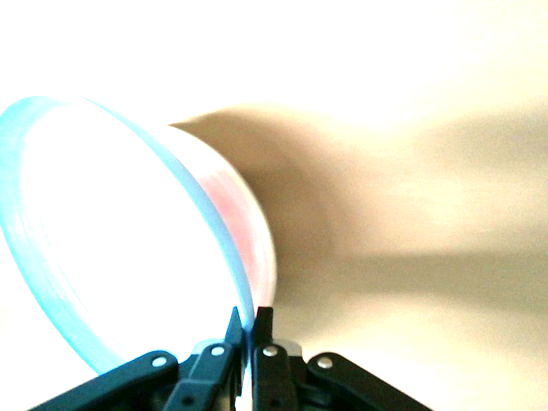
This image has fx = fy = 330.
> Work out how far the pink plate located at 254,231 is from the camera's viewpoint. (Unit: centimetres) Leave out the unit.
24.1
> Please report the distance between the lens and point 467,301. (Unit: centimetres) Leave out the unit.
20.8
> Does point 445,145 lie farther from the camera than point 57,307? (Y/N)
N
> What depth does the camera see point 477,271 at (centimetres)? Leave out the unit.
19.9
